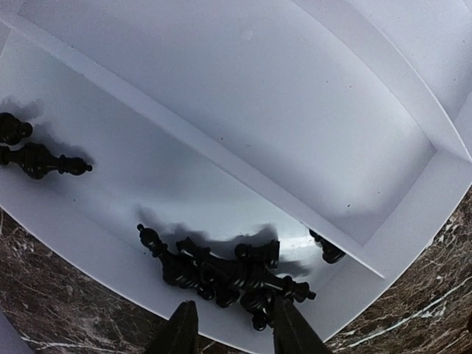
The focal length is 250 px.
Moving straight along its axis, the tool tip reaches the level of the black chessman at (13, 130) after 0.041m.
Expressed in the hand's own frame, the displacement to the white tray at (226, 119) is 0.004m to the left, 0.065m up and 0.054m forward.
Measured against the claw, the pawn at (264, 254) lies right.
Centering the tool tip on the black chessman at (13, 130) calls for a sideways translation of 0.122m to the left.
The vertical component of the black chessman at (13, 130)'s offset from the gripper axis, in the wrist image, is 0.069m up.
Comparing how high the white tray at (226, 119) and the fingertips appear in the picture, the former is higher.
